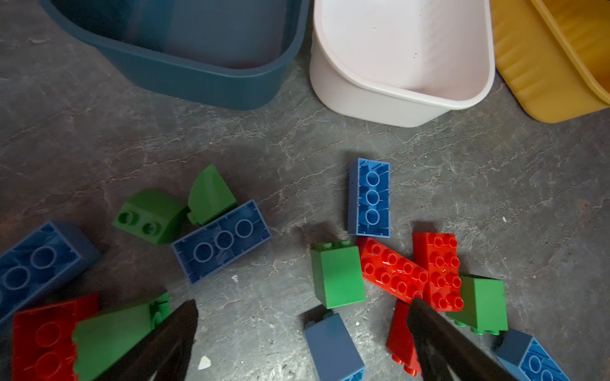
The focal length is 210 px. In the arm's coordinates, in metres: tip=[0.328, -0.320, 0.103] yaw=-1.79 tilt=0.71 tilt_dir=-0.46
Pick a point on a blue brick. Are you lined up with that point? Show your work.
Blue brick: at (219, 242)
Going straight down, the gripper lands at: (279, 277)
Gap right in the picture: about -0.047 m
Gap up in the picture: about 0.028 m
Picture right, in the arm's axes = (cos(yaw), sin(yaw)) = (cos(-1.79), sin(-1.79)) = (-0.217, -0.976)
Picture up, in the arm's axes = (-sin(yaw), cos(yaw)) = (0.976, -0.217)
Move = gap right * picture right + gap up * picture up = -0.047 * (-0.217, -0.976) + 0.028 * (0.976, -0.217) = (0.038, 0.040) m
Target = tip + move = (0.328, -0.320) + (0.038, 0.040) = (0.366, -0.280) m
Distance to move = sqrt(0.038^2 + 0.040^2) = 0.055 m
Lined up (within 0.02 m)? 0.055 >= 0.02, so no
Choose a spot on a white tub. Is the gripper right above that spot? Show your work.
White tub: at (403, 56)
Going straight down, the gripper lands at: (279, 277)
Gap right in the picture: about 0.142 m
Gap up in the picture: about 0.224 m
Picture right, in the arm's axes = (cos(yaw), sin(yaw)) = (cos(-1.79), sin(-1.79)) = (-0.217, -0.976)
Picture up, in the arm's axes = (-sin(yaw), cos(yaw)) = (0.976, -0.217)
Move = gap right * picture right + gap up * picture up = 0.142 * (-0.217, -0.976) + 0.224 * (0.976, -0.217) = (0.188, -0.187) m
Target = tip + move = (0.328, -0.320) + (0.188, -0.187) = (0.516, -0.507) m
Distance to move = sqrt(0.188^2 + (-0.187)^2) = 0.265 m
Lined up (within 0.02 m)? 0.265 >= 0.02, so no
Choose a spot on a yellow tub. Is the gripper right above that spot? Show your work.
Yellow tub: at (551, 36)
Going straight down, the gripper lands at: (279, 277)
Gap right in the picture: about 0.269 m
Gap up in the picture: about 0.218 m
Picture right, in the arm's axes = (cos(yaw), sin(yaw)) = (cos(-1.79), sin(-1.79)) = (-0.217, -0.976)
Picture up, in the arm's axes = (-sin(yaw), cos(yaw)) = (0.976, -0.217)
Move = gap right * picture right + gap up * picture up = 0.269 * (-0.217, -0.976) + 0.218 * (0.976, -0.217) = (0.154, -0.310) m
Target = tip + move = (0.328, -0.320) + (0.154, -0.310) = (0.482, -0.630) m
Distance to move = sqrt(0.154^2 + (-0.310)^2) = 0.346 m
Lined up (within 0.02 m)? 0.346 >= 0.02, so no
